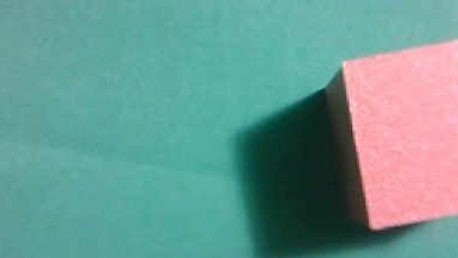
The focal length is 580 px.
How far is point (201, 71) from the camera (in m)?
0.13
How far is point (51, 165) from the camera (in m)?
0.14
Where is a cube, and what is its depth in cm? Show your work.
Pixel: (431, 121)
Opposite edges: (417, 48), (446, 214)
Apparent size = √((446 - 417)² + (214 - 48)²) = 169 px
Physical size ≈ 3.0 cm
Distance = focal length × physical size / apparent size = 580 × 3.0 / 169 = 10.3 cm
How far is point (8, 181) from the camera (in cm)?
13.6
